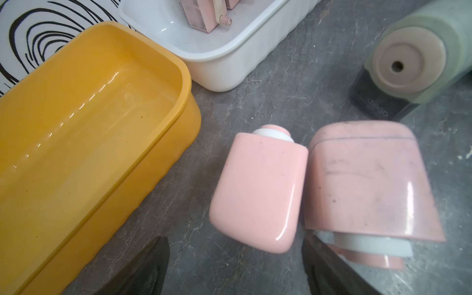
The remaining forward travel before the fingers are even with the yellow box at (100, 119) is 19.4 cm.
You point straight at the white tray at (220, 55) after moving 1.4 cm to the left and 9.1 cm up.
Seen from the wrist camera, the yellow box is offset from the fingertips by 21.5 cm to the left.
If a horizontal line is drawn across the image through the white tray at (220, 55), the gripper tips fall below it.
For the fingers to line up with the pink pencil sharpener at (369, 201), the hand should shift 7.0 cm to the right.
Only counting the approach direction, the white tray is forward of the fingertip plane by 12.4 cm.
